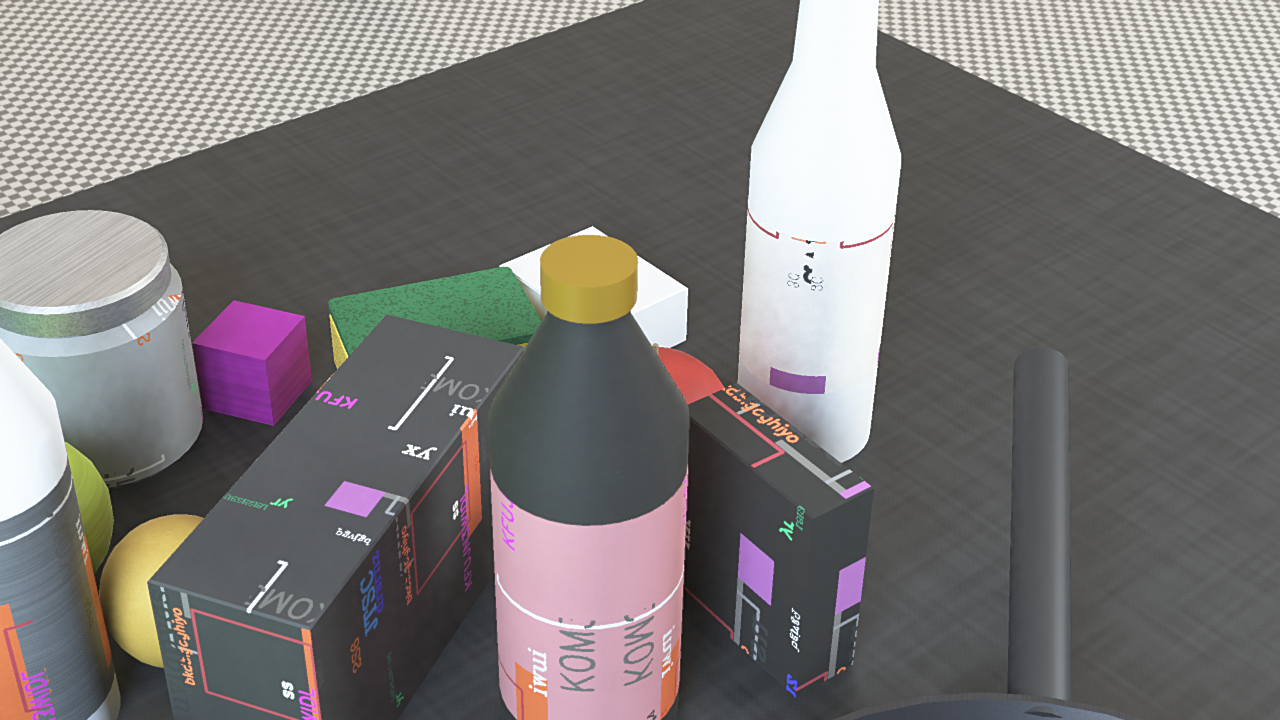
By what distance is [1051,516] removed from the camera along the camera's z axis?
653mm

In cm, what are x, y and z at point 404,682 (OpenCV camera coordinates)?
(-8.5, 11.7, 64.4)

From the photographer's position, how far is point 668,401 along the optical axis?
1.842 ft

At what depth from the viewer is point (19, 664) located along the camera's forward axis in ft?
1.95

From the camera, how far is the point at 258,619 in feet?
1.85

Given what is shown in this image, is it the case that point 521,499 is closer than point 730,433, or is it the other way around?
point 521,499

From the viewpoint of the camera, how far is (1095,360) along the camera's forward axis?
83.7 centimetres

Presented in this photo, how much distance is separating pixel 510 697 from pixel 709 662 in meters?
0.09

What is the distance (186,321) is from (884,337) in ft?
1.06

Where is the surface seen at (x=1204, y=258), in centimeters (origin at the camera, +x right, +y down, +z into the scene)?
(29.0, -5.2, 91.2)

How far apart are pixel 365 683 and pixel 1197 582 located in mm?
335

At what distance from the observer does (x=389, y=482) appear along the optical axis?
0.62 metres

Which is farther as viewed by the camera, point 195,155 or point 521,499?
point 195,155

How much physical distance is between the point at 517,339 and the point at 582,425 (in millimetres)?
245

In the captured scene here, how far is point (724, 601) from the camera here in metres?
0.68

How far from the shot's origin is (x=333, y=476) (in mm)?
619
